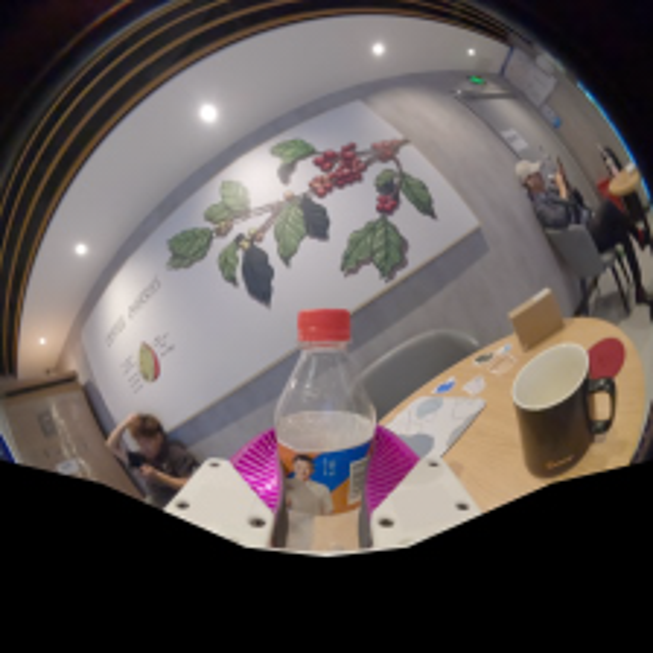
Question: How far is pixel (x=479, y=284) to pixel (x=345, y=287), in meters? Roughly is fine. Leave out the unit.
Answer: 0.8

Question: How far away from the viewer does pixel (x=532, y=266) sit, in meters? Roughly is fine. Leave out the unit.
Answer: 1.2

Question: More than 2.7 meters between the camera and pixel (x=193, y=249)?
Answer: No

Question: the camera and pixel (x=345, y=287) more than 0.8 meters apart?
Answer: Yes

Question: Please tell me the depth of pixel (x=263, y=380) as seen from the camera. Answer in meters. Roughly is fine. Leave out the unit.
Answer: 1.4

